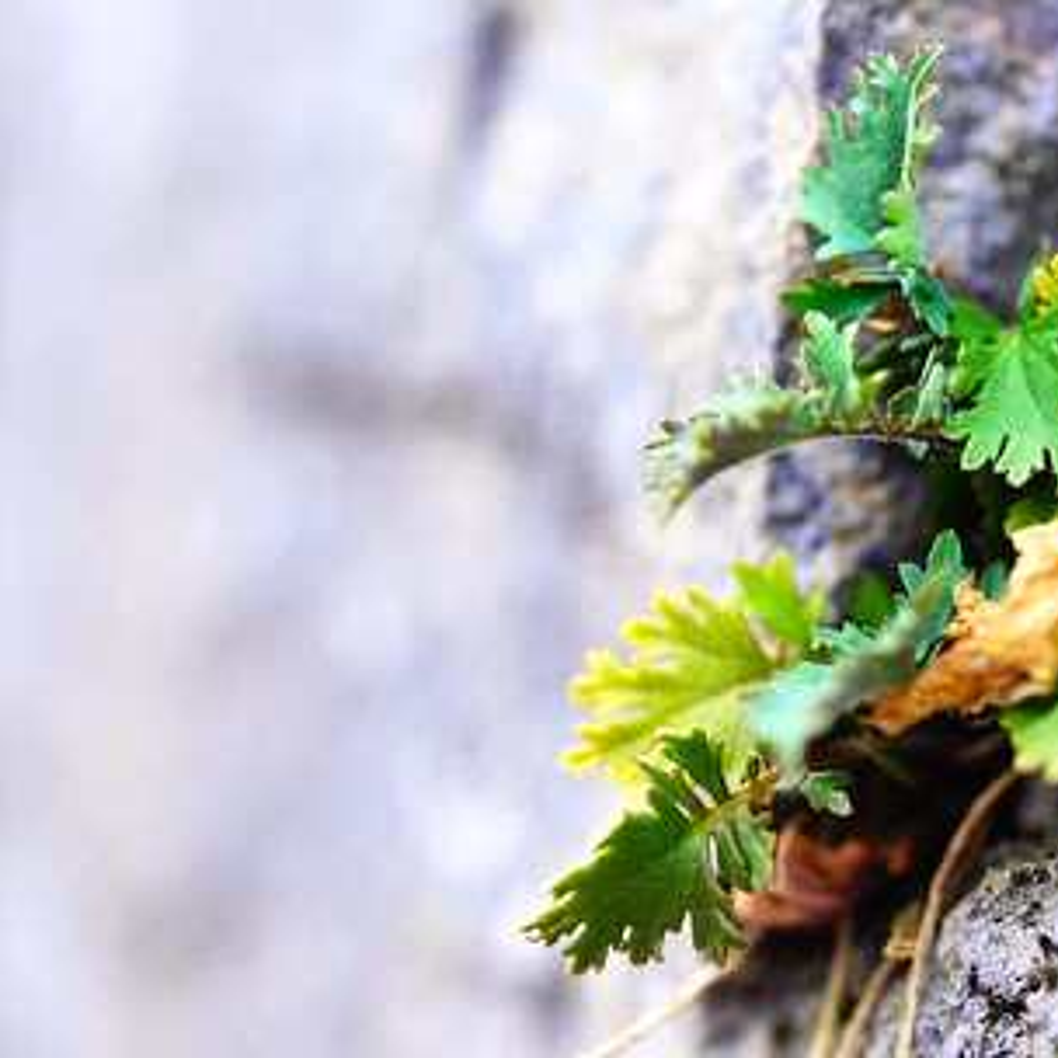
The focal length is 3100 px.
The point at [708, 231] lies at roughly 38.6 cm from the camera.
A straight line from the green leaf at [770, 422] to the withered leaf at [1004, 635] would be 3.1 cm long.
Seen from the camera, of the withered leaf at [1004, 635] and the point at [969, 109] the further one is the point at [969, 109].
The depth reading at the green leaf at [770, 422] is 29.6 cm.
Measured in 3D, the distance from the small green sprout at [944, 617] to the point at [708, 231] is 9.9 cm.
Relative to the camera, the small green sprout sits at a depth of 30.3 cm.
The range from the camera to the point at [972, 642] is 30.2 cm.
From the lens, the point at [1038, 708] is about 29.7 cm away.
